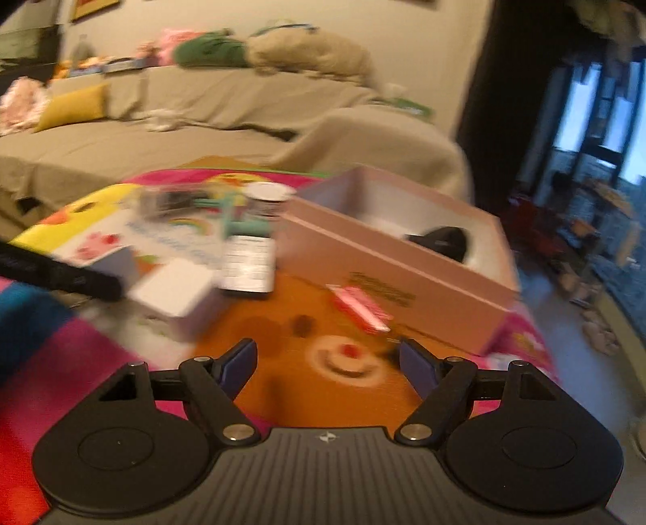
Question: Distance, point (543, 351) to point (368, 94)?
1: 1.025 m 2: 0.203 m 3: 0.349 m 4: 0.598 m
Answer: 1

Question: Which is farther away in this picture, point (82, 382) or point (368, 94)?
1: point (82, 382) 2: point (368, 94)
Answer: 2

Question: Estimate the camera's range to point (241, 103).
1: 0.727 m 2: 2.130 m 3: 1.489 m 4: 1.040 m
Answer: 4

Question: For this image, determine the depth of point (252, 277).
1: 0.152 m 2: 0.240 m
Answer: 2

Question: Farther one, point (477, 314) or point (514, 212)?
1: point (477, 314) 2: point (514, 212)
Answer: 2

